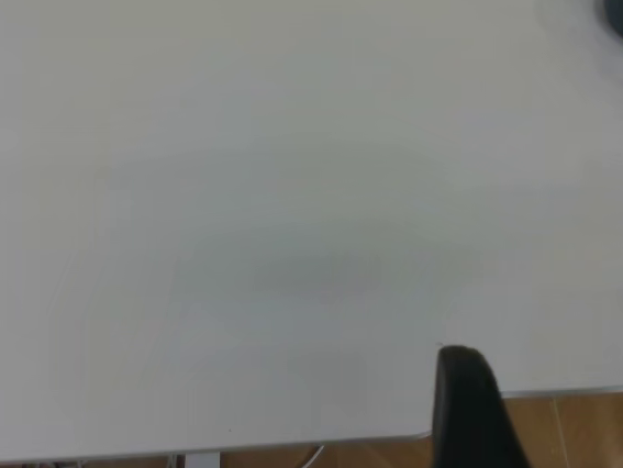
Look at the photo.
If I'm looking through this camera, how far away is point (197,132), in centimeters? Digits only. Answer: 49.9
For this image, is point (153,15) less than 100 cm away from the camera? (yes/no) Answer: yes
Tell me which of point (488,169) and point (393,437) is more distant from the lens. Answer: point (488,169)
is point (399,36) further away than 100 cm from cam
(yes/no) Answer: no
If you measured straight from point (33,146) to point (197,132) with a ruler, what would you get, in centimeters? Digits only. Answer: 11.6
